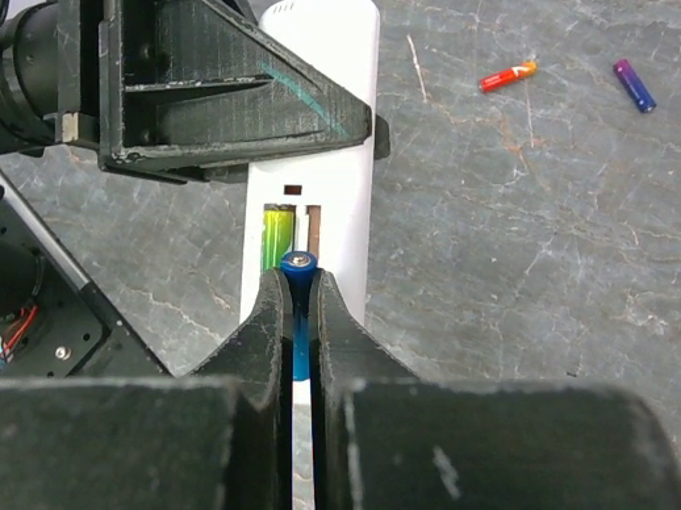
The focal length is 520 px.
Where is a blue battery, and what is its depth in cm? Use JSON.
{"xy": [299, 266], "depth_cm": 14.0}
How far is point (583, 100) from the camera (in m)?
0.383
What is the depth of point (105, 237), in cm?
44.0
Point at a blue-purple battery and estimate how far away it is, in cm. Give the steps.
Location: (622, 69)
Opposite edges: (617, 61), (650, 110)
Size in the image = √((650 - 617)² + (110 - 61)²) = 59 px
Actual size ≈ 4.4 cm
Distance from the camera = focal length · actual size / size in the image = 520 · 4.4 / 59 = 38.8 cm
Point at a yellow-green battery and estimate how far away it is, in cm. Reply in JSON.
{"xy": [278, 233], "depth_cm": 17.0}
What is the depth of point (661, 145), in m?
0.358
